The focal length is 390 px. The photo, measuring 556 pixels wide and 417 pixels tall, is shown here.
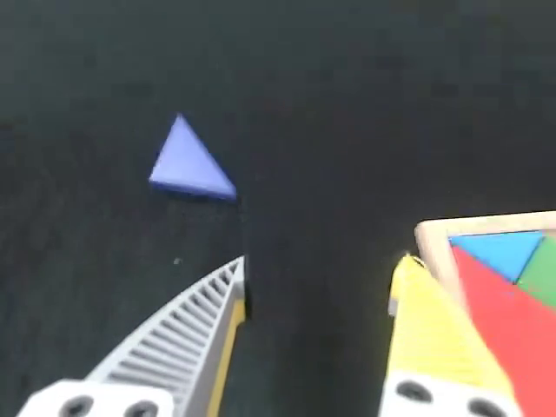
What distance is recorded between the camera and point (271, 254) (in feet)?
0.623

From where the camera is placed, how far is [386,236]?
193 millimetres

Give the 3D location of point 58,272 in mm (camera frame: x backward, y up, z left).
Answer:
(-188, -30, 104)

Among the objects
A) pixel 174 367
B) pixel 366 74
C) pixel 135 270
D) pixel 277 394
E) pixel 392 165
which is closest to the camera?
pixel 174 367

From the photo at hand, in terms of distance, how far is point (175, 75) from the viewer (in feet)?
0.859

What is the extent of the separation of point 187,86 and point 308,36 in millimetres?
95

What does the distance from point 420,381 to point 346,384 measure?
0.303 feet

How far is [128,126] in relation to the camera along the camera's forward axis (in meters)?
0.238

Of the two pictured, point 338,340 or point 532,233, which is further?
point 532,233

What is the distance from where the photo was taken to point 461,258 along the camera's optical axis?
0.179 meters

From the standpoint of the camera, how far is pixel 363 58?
265mm

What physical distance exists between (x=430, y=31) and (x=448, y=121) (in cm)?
8.8

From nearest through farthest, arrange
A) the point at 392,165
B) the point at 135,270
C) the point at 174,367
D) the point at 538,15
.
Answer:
the point at 174,367, the point at 135,270, the point at 392,165, the point at 538,15

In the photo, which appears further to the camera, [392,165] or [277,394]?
[392,165]

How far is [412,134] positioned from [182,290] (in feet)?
0.504

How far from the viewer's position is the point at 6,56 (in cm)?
28.0

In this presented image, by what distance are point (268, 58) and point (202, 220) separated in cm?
13.2

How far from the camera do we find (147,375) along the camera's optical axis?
0.080 metres

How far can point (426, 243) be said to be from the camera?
0.184 meters

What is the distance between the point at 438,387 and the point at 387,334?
99 mm

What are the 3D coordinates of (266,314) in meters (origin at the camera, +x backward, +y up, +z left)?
(-0.174, -0.047, 0.005)

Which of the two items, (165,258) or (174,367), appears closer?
(174,367)

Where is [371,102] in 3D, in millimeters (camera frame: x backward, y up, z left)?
(-243, 66, -58)
